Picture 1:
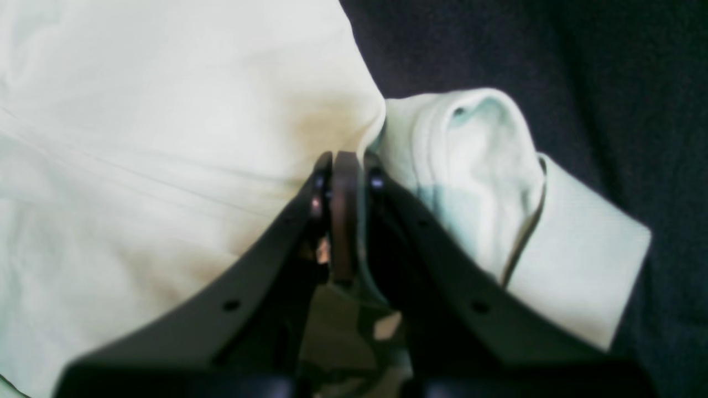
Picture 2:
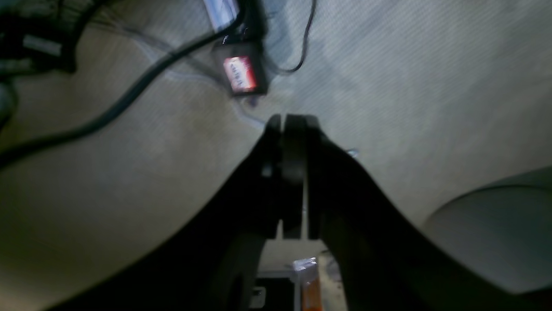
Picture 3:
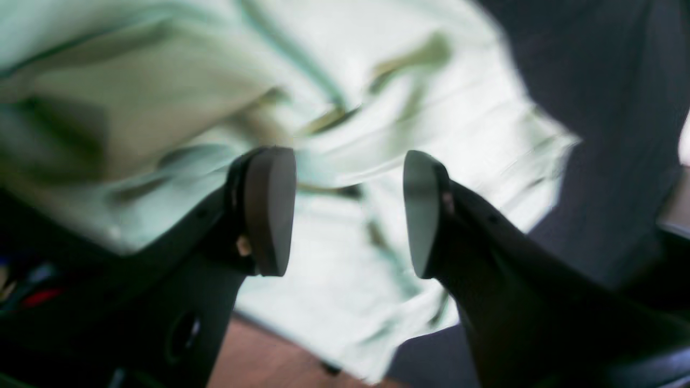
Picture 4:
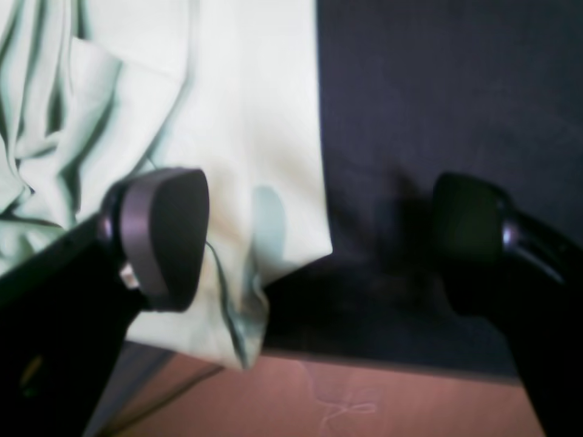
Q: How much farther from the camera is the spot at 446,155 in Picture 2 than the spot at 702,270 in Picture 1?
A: 14.5 cm
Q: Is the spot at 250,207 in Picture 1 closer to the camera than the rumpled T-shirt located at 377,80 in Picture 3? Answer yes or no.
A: Yes
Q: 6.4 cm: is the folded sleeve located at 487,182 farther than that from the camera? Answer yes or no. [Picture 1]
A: Yes
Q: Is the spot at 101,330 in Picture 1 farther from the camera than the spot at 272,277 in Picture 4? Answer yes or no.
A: No
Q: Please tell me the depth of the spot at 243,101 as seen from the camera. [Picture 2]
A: 23.4 cm
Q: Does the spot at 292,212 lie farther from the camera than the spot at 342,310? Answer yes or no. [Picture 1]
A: No
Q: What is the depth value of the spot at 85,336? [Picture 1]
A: 14.5 cm
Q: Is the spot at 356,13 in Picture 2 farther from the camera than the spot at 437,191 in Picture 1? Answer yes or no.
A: Yes
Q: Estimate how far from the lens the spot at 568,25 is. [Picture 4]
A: 13.2 cm
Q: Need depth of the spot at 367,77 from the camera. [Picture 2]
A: 21.3 cm
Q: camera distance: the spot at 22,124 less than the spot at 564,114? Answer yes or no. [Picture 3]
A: Yes
